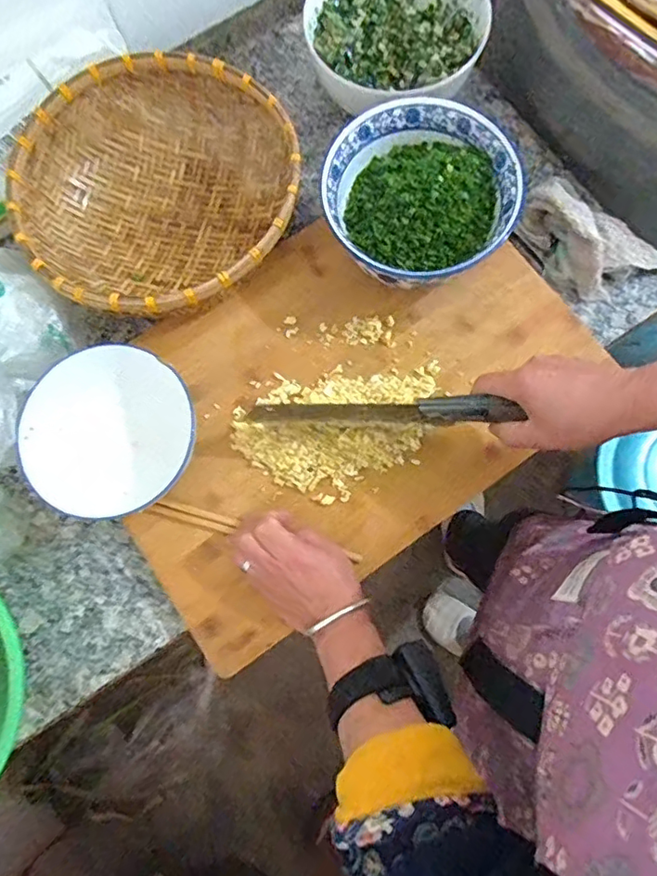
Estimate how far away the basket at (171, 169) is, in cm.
56.4
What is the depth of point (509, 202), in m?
0.49
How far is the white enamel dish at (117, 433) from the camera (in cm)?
50.3
